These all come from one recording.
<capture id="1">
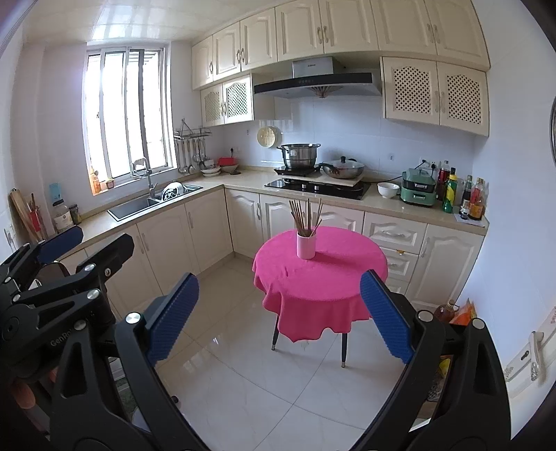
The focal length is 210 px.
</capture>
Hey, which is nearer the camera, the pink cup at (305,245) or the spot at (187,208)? pink cup at (305,245)
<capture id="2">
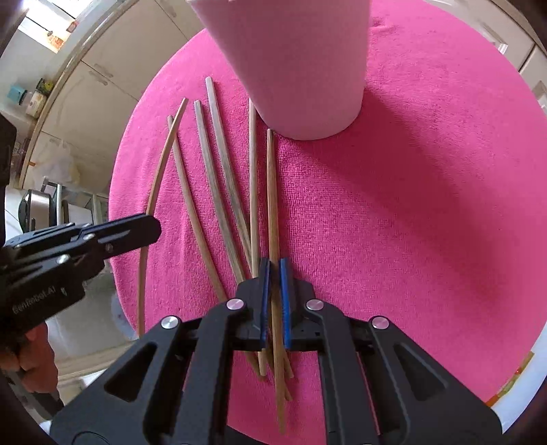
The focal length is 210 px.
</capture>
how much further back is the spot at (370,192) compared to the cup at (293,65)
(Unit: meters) 0.05
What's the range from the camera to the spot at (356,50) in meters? 0.06
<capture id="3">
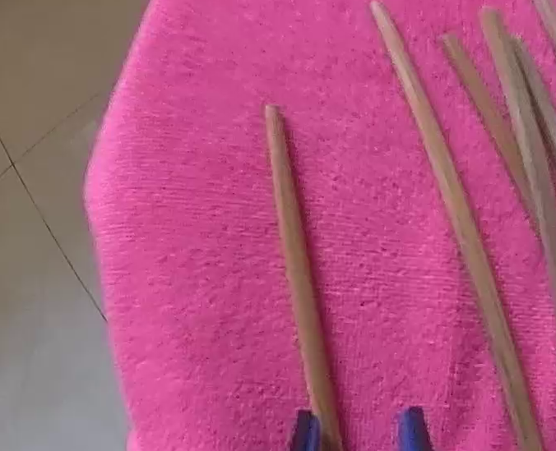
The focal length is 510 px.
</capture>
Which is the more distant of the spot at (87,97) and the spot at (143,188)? spot at (87,97)
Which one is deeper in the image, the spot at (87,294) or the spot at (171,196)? spot at (87,294)
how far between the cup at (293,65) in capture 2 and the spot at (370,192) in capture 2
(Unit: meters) 0.08
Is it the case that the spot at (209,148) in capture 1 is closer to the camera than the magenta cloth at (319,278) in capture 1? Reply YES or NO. NO
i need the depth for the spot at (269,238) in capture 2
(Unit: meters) 0.12
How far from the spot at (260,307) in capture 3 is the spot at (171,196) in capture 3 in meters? 0.04
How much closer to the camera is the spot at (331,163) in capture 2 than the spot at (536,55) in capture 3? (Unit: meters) 0.03
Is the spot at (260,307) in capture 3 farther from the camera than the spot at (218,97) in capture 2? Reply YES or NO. NO
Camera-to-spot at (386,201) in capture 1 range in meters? 1.26
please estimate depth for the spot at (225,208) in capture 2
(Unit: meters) 0.14
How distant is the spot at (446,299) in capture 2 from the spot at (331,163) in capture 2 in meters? 0.12
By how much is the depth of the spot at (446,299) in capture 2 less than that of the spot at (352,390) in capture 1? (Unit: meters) 0.72
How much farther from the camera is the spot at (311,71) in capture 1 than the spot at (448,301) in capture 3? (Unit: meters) 1.11
